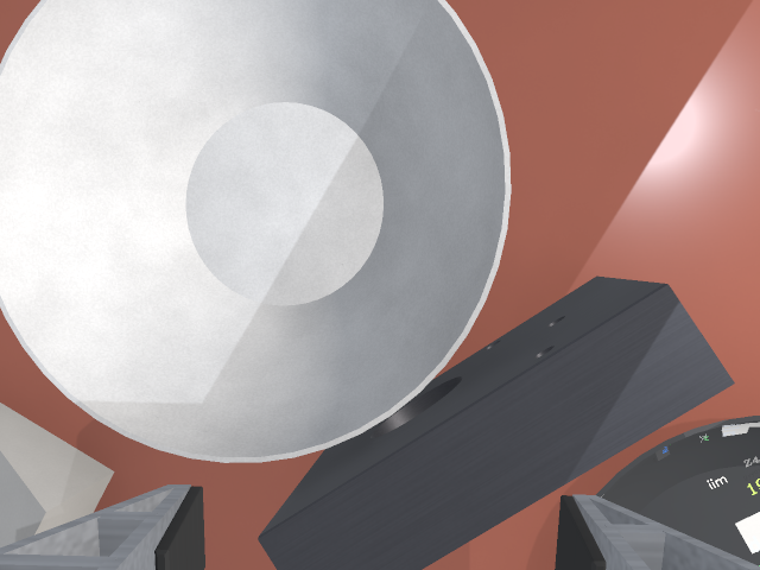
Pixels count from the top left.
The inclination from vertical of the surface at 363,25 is 35 deg.
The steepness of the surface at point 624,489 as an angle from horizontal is 44 deg.
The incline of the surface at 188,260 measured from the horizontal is 49 deg.
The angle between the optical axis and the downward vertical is 7 deg.
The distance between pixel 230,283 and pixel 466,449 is 12.7 cm.
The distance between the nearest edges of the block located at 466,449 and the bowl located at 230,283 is 0.5 cm.
